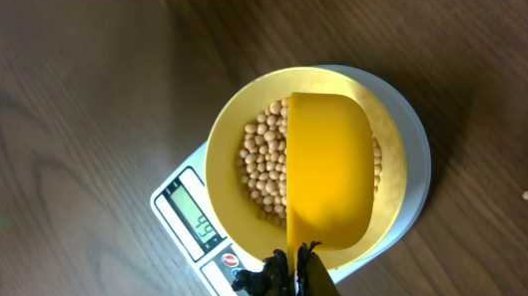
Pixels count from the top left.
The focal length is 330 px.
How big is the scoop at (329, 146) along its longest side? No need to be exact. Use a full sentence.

The longest side of the scoop at (329, 146) is approximately 6 centimetres.

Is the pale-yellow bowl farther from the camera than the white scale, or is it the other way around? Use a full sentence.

Of the pale-yellow bowl and the white scale, the more remote from the camera is the white scale.

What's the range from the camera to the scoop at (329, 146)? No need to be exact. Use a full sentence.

Along the camera's viewing axis, the scoop at (329, 146) is 12 centimetres out.

